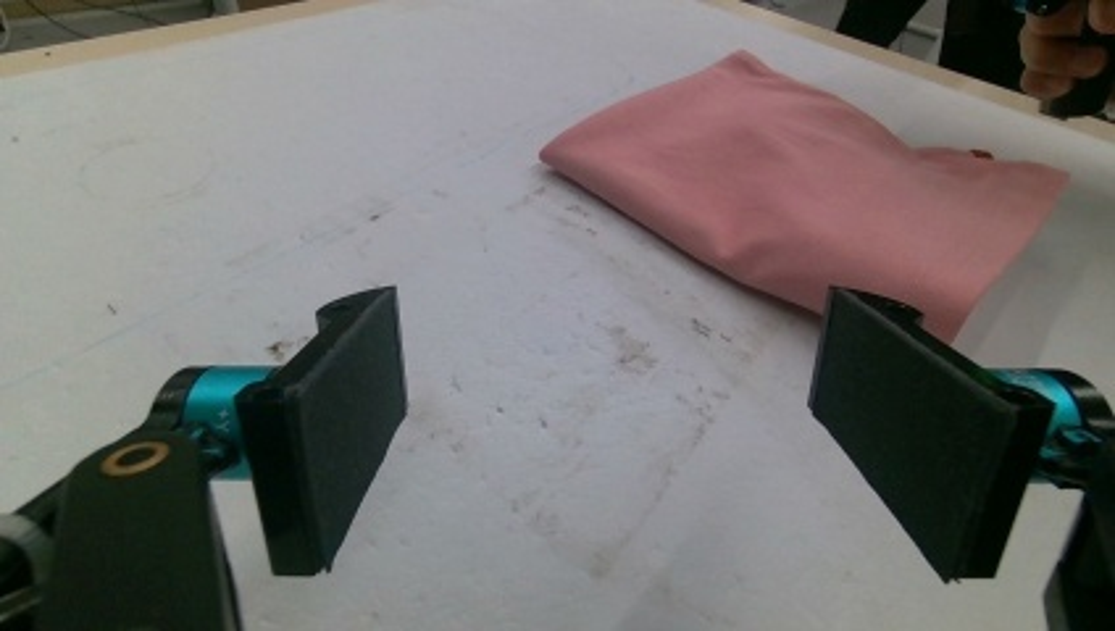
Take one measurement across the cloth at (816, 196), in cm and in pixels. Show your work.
Real span: about 18.3 cm
Edges: (594, 113), (1006, 267)
Span in the image = sqrt((1006 - 594)^2 + (267 - 113)^2) = 440 px
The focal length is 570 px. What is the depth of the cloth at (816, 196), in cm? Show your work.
Depth = focal length * real span / span in the image = 570 * 18.3 / 440 = 23.7 cm
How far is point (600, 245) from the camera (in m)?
0.241
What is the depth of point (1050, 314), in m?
0.248
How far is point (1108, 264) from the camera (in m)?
0.284
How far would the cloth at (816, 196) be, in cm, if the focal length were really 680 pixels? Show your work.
Depth = focal length * real span / span in the image = 680 * 18.3 / 440 = 28.3 cm
